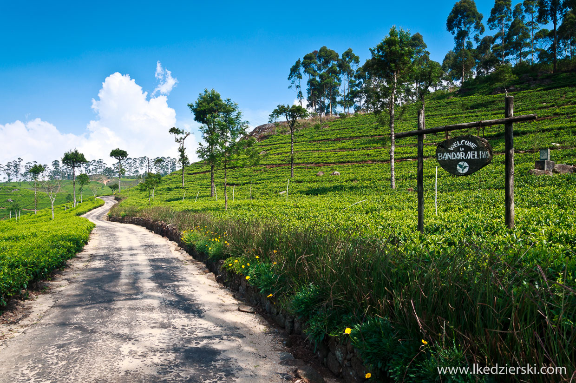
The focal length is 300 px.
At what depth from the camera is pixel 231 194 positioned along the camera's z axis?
30.3m

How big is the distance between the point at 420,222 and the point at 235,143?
1328cm

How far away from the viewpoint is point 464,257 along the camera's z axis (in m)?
3.25

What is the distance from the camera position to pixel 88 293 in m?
6.47

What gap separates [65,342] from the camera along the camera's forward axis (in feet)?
13.6

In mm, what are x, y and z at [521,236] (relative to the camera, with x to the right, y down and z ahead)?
(4121, 798, 5219)

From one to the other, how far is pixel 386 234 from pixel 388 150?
101 feet

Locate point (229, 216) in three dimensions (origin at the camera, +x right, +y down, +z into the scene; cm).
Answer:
(-282, 120, 1431)

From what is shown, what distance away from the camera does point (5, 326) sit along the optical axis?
4805 mm

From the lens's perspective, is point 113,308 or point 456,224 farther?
point 456,224

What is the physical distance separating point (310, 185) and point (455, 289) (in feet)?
77.3

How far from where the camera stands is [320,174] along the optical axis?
31.6m

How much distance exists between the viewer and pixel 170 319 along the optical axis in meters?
5.05

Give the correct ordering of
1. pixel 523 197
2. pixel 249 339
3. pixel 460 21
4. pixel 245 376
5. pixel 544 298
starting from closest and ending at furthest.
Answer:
pixel 544 298 < pixel 245 376 < pixel 249 339 < pixel 523 197 < pixel 460 21

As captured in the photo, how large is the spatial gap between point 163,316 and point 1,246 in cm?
602

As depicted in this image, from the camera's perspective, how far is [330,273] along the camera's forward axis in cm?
418

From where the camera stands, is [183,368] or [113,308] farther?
[113,308]

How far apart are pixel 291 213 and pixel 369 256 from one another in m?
9.05

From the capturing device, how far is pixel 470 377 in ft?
7.31

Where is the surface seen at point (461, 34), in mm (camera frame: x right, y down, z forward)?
(41659, -37856, 71312)

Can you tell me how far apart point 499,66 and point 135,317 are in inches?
2584

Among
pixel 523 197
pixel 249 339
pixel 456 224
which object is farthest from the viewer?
pixel 523 197

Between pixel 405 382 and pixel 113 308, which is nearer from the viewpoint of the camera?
pixel 405 382
